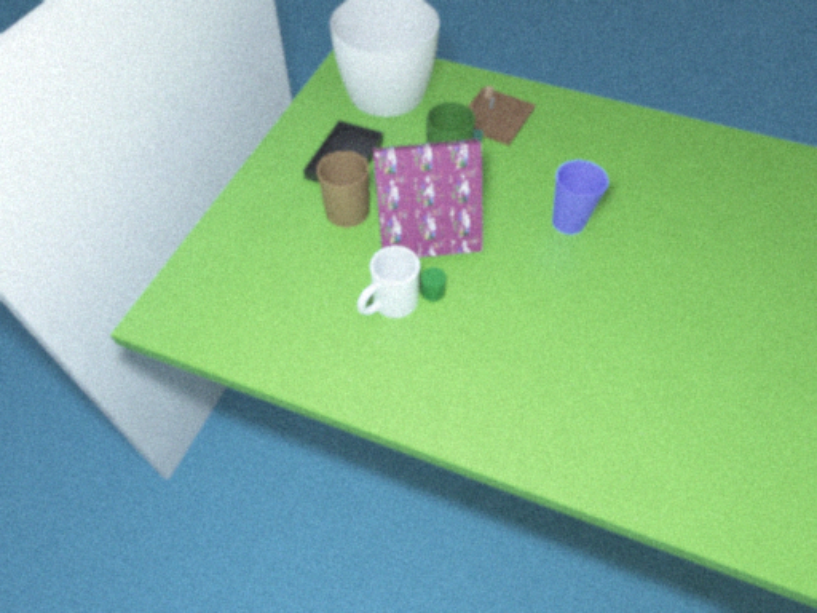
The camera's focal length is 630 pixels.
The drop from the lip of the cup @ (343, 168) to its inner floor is 9cm.
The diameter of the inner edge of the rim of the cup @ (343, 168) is 7cm.
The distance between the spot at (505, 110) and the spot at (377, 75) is 25cm.
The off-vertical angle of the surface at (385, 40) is 11 deg.
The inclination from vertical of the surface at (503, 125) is 90 deg.
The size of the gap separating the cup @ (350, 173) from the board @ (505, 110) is 24cm.
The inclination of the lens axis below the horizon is 55 deg.
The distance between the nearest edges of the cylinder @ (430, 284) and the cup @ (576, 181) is 21cm.
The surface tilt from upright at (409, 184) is 31 deg.
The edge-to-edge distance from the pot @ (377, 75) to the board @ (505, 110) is 8cm.
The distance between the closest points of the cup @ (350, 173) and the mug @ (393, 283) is 12cm.
